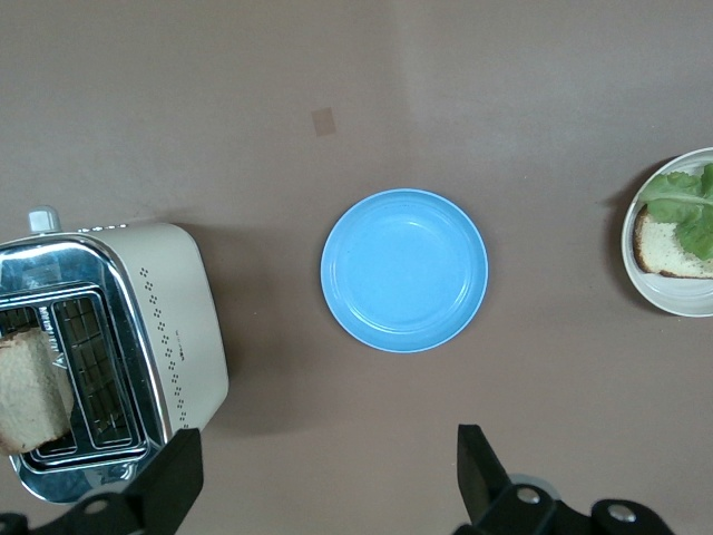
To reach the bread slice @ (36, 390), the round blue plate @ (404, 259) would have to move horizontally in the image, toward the left.
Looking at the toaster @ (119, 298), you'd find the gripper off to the right in this shot.
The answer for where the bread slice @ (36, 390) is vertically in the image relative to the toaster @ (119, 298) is down.
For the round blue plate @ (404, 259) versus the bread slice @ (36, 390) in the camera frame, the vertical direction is up.
